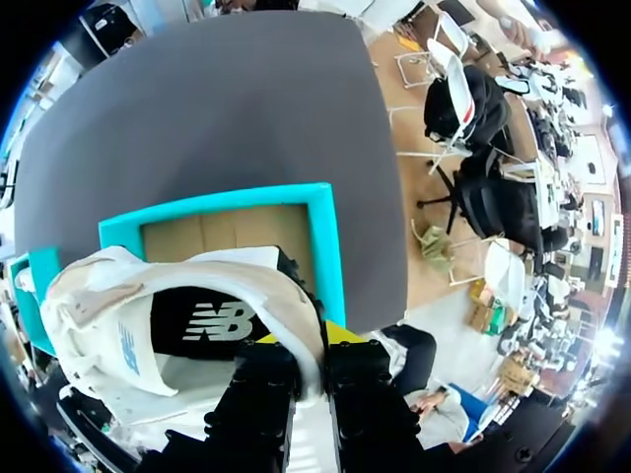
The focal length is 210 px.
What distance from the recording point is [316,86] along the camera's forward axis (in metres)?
0.39

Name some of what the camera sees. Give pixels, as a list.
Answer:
- shoe [129,315]

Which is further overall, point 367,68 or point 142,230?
point 367,68

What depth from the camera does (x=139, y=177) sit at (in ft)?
1.04

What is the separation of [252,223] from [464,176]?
1.21 metres

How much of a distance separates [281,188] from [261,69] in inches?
14.20

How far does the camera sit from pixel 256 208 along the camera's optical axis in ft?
1.26

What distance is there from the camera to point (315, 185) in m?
0.27

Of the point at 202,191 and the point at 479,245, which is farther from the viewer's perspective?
the point at 479,245

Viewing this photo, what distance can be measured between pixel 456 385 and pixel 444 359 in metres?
0.74

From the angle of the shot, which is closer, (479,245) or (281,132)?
(281,132)

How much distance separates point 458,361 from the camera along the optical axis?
5.681ft

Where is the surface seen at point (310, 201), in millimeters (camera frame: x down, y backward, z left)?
(-74, -377, 6)

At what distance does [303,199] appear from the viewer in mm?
354

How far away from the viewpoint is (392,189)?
17.93 inches

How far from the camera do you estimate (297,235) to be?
1.334ft

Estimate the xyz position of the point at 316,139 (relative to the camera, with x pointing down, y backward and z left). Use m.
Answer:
(-0.216, -0.404, -0.008)

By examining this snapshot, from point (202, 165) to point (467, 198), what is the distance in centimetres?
126.1
